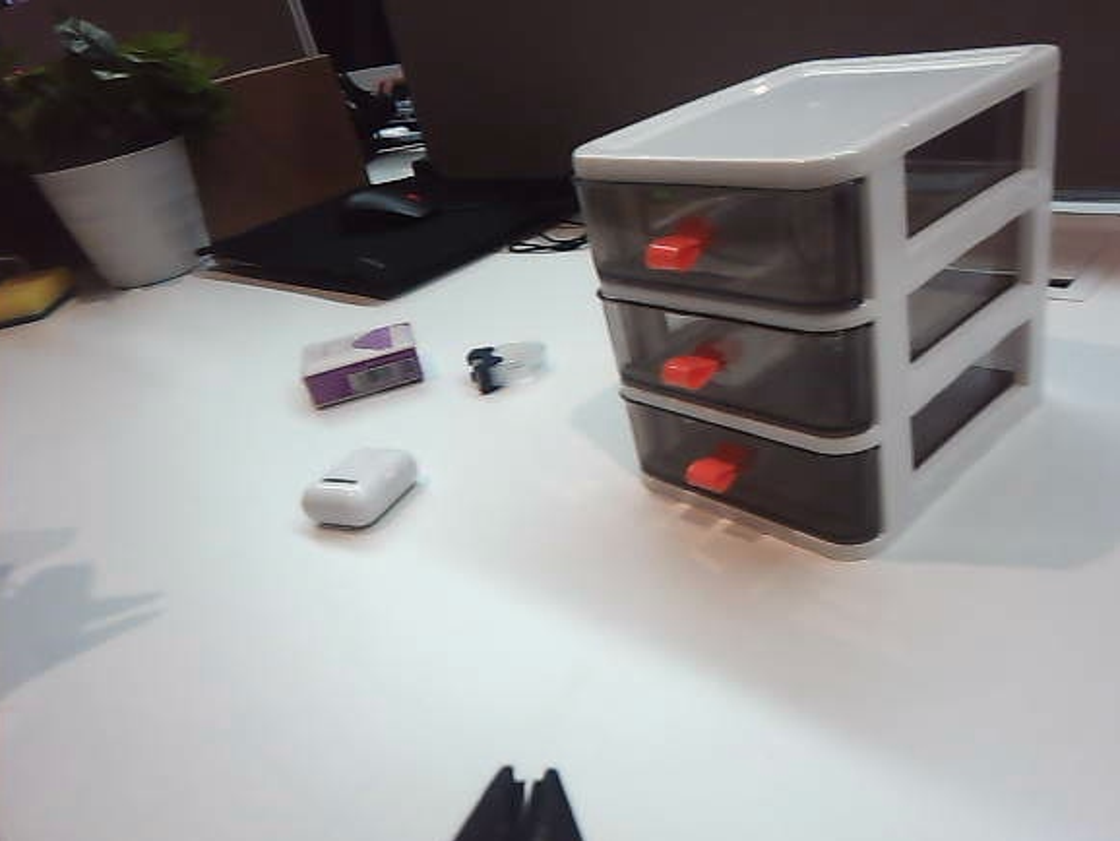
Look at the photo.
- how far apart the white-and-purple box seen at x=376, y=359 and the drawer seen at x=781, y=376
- 13.0 inches
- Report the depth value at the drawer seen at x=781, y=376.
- 12.9 inches
